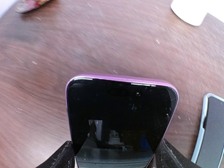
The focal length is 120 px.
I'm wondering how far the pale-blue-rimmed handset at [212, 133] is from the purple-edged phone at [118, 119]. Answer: roughly 19.4 centimetres
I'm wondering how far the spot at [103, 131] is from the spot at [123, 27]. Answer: roughly 21.6 centimetres
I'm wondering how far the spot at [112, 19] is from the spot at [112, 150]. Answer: roughly 24.8 centimetres
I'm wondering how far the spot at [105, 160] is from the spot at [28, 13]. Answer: roughly 42.8 centimetres
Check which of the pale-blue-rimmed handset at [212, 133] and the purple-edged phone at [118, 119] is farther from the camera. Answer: the pale-blue-rimmed handset
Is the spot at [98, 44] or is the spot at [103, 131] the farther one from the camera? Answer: the spot at [98, 44]
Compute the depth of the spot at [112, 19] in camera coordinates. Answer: roughly 23.9 centimetres
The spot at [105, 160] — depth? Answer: roughly 9.1 centimetres
